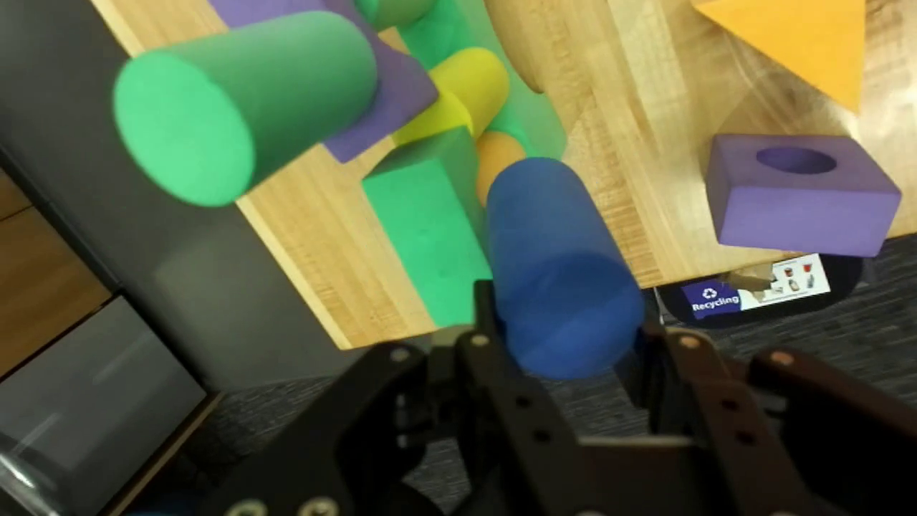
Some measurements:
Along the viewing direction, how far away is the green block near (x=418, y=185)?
19.6 centimeters
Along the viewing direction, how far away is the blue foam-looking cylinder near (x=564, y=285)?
14.4 centimeters
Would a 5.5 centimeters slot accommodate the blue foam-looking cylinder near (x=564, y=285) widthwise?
yes
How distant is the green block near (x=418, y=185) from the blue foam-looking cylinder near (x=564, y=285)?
7.6 centimeters
